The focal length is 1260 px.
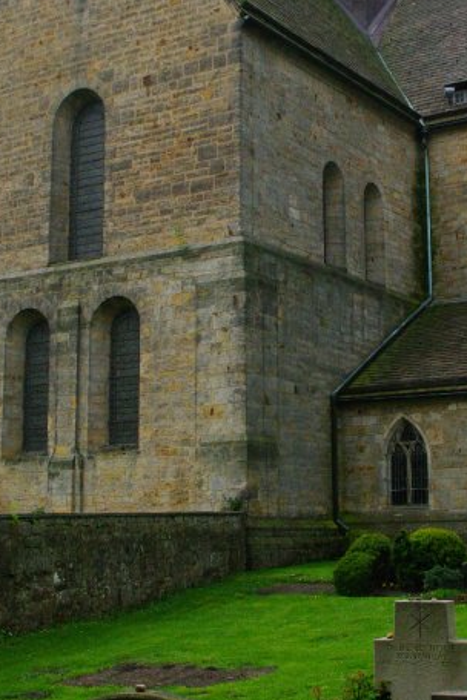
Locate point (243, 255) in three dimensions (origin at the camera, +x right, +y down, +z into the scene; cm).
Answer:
(21, -193, 2561)

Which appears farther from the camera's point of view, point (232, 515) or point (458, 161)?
point (458, 161)

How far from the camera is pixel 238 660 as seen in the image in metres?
16.1

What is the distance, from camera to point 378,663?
38.4ft

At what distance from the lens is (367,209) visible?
1239 inches

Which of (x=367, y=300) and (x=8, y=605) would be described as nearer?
(x=8, y=605)

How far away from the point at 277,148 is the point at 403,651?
17.6 metres

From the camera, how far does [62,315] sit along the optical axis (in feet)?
92.2

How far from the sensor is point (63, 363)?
91.6 ft

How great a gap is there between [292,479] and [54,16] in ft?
41.3

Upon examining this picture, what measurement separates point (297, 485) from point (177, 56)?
972 centimetres

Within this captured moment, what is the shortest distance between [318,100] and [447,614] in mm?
19822

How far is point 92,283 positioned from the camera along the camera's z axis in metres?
27.8

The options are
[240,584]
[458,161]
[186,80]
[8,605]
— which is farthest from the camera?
[458,161]

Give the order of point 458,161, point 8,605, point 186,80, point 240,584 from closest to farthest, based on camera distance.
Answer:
point 8,605, point 240,584, point 186,80, point 458,161

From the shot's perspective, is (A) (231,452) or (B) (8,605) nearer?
(B) (8,605)

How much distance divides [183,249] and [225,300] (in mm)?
1637

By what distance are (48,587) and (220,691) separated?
6015 mm

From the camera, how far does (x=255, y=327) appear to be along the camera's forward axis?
84.2ft

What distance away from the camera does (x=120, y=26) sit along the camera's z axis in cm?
2880

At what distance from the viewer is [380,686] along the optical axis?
11.8 metres

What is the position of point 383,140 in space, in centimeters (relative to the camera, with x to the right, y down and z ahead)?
(385, -539, 3198)

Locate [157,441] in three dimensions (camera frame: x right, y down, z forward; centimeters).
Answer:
(-155, 187, 2622)
